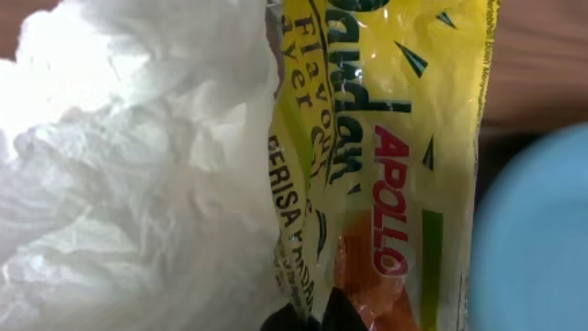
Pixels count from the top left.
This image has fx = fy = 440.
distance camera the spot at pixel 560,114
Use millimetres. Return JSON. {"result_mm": 300}
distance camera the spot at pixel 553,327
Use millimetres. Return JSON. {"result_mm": 271}
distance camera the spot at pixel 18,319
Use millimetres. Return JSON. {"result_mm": 233}
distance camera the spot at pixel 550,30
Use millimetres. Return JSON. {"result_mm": 312}
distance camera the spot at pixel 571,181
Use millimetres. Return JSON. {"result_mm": 277}
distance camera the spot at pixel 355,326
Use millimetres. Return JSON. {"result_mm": 74}
